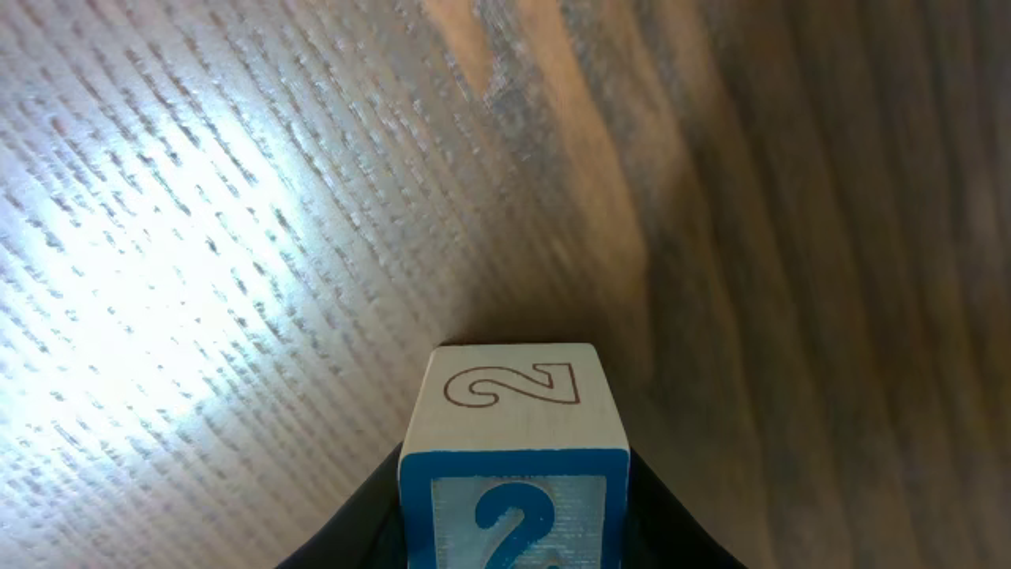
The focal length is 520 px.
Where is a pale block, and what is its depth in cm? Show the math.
Position in the image: (514, 455)
Edge pixels: (402, 456), (627, 456)
Size in the image = 627 - 402 = 225 px
Actual size ~ 3.0 cm
Distance = focal length * actual size / size in the image = 520 * 3.0 / 225 = 6.9 cm
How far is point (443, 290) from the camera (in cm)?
9.0
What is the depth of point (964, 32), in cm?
8.3
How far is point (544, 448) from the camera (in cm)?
6.8
